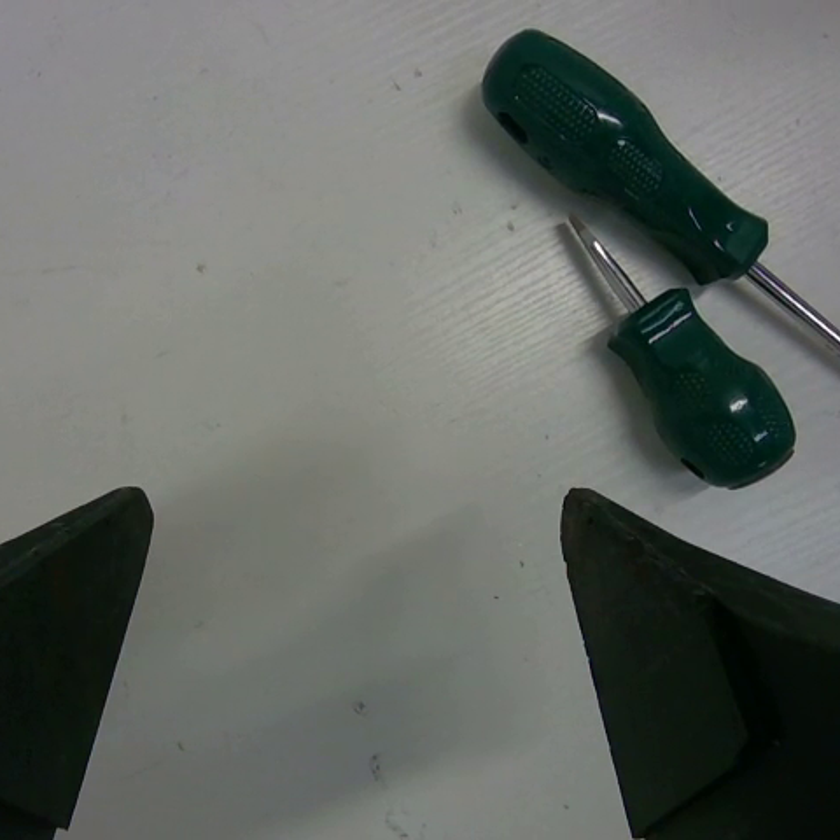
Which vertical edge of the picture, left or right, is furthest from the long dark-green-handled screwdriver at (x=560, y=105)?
Left.

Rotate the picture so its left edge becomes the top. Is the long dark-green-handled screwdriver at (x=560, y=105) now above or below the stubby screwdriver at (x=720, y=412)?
Above.

